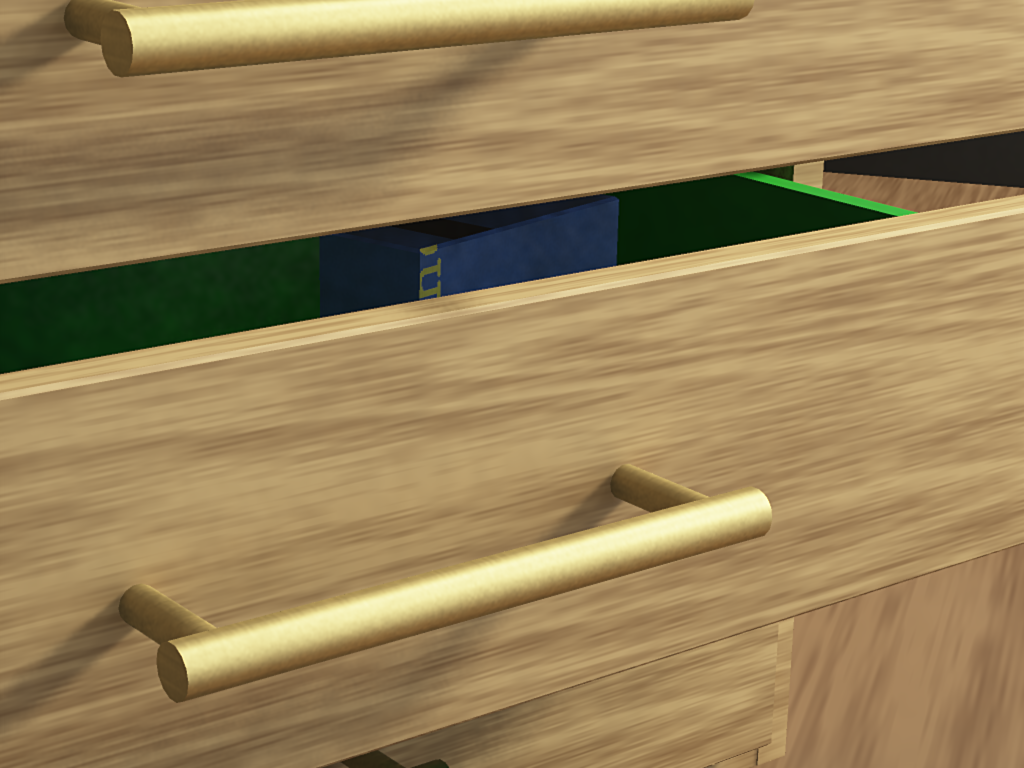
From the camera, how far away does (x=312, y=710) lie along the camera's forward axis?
44.8cm

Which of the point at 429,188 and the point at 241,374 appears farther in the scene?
the point at 429,188

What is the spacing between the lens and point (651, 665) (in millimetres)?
665

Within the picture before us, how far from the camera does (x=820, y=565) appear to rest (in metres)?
0.54

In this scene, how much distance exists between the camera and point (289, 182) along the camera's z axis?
43.0 cm

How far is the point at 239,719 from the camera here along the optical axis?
0.44 meters

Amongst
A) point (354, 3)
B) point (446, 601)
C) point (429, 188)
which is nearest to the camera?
point (354, 3)

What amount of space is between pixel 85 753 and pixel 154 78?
125mm

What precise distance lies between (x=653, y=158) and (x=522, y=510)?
0.08 metres

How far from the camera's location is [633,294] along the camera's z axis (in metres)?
0.47

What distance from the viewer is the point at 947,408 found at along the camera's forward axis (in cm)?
55.1

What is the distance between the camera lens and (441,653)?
0.47 m

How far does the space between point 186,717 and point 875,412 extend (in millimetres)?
191

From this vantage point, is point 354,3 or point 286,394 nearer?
point 354,3

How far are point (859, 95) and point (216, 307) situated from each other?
0.721ft

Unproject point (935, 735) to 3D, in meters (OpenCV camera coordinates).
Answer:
(0.142, 0.118, 0.749)

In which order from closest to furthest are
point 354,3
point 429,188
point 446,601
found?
1. point 354,3
2. point 446,601
3. point 429,188

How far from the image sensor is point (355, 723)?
0.46 meters

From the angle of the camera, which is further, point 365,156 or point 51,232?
point 365,156

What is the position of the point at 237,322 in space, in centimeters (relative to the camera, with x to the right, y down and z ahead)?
(-8.1, -1.8, 66.3)

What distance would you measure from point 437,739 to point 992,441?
0.568ft

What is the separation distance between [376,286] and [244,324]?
163 mm

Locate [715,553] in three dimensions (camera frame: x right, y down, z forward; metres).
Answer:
(0.046, 0.039, 0.511)
